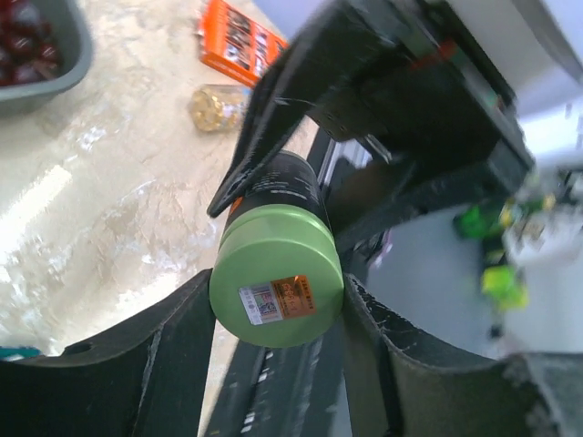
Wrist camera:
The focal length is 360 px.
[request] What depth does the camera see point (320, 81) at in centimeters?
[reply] Point (320, 81) sits about 13.1 centimeters away.
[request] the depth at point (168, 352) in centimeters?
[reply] That's 6.8 centimeters.
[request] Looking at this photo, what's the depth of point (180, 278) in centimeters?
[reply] The camera is 35.1 centimeters from point (180, 278).
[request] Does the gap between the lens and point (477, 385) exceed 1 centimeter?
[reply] yes
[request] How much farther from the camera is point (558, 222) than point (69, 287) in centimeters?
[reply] Depth difference is 42.3 centimeters.
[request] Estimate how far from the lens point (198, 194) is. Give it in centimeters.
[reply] Maybe 39.2 centimeters.
